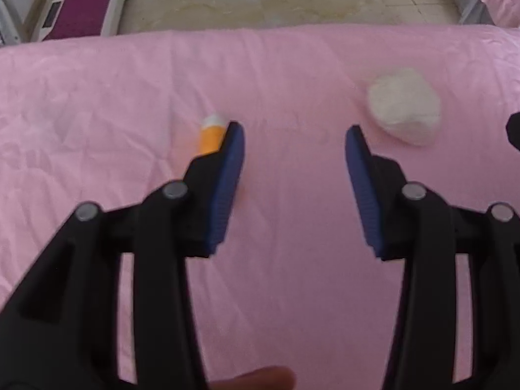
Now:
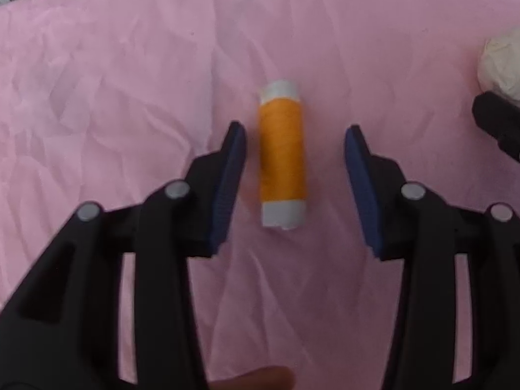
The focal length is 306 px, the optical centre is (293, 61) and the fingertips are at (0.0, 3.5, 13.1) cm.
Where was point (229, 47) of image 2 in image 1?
[182, 93]
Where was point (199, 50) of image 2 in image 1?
[162, 94]
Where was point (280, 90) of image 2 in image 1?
[214, 121]
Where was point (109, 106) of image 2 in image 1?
[99, 132]
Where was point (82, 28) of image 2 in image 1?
[76, 74]
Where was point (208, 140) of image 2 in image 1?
[168, 157]
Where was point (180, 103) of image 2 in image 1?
[150, 131]
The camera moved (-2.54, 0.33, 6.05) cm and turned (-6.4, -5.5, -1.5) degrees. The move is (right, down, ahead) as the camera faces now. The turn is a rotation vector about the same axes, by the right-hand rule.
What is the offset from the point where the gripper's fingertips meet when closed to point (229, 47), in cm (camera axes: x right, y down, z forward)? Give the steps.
Match in image 1: (182, 93)
Lens distortion: too large to triangulate
Estimated depth ≈ 14.5 cm
Right of the camera = (x − centre x) × depth / focal length = (229 − 293) × 14.5 / 306 = -3.0 cm
Down from the camera = (y − centre y) × depth / focal length = (47 − 61) × 14.5 / 306 = -0.7 cm
Offset = (right, down, depth) − fingertips = (-3.0, -0.7, 14.5) − (0.0, 3.5, 13.1) = (-3.0, -4.2, 1.4) cm
If I closed now, would that point be between the fingertips? no
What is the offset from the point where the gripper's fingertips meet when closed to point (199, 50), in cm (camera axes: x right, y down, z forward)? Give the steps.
Match in image 1: (162, 94)
Lens distortion: small
Corrected for the turn = (162, 94) rotated by (6.4, 5.5, 1.5) degrees = (196, 56)
Disparity in y = 56 − 50 = 6 px, too small to triangulate
Estimated depth ≈ 14.3 cm
Right of the camera = (x − centre x) × depth / focal length = (199 − 293) × 14.3 / 306 = -4.4 cm
Down from the camera = (y − centre y) × depth / focal length = (50 − 61) × 14.3 / 306 = -0.5 cm
Offset = (right, down, depth) − fingertips = (-4.4, -0.5, 14.3) − (0.0, 3.5, 13.1) = (-4.4, -4.0, 1.2) cm
If I closed now, would that point be between the fingertips? no
